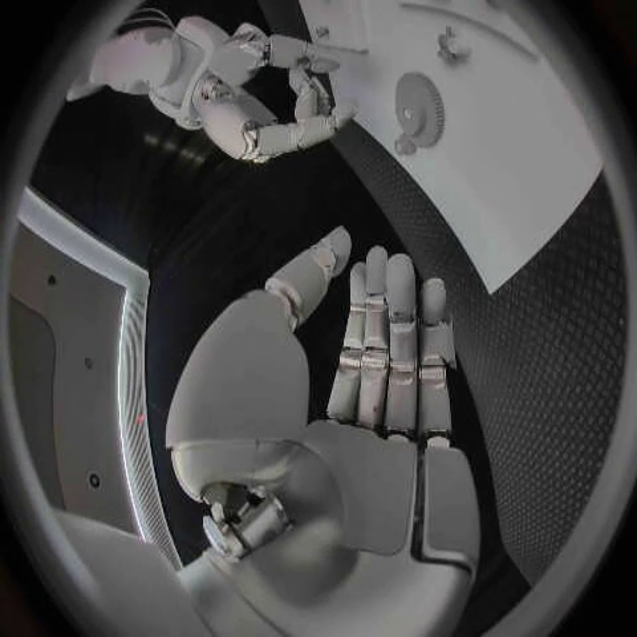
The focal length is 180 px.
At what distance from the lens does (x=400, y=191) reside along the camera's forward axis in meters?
0.246

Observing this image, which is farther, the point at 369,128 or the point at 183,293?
the point at 183,293

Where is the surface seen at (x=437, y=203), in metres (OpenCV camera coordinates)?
(0.138, -0.108, 0.170)

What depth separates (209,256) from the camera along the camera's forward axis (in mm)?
1004

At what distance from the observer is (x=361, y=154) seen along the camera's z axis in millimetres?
300

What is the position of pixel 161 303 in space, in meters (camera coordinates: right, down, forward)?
(-1.242, -0.091, 1.082)

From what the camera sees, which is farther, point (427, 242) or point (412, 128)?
point (427, 242)

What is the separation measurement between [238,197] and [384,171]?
105.4cm

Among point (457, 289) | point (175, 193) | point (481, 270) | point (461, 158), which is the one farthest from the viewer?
point (175, 193)

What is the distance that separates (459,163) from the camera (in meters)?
0.110

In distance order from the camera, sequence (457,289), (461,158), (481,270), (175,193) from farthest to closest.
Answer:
(175,193), (457,289), (481,270), (461,158)

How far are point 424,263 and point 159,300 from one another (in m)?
1.670

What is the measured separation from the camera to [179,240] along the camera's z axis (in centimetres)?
115.6

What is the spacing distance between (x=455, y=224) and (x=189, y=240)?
5.069 ft

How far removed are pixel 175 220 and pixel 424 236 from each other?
1656mm

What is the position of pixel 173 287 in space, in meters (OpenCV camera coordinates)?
(-1.091, -0.181, 1.068)

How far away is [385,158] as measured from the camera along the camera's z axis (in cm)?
23.3

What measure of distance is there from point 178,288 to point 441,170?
4.766ft

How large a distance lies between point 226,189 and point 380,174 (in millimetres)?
1273

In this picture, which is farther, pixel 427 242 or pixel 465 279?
pixel 427 242

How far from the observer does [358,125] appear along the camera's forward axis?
0.246 m

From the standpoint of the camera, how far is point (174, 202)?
978mm

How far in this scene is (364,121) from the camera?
0.221 meters
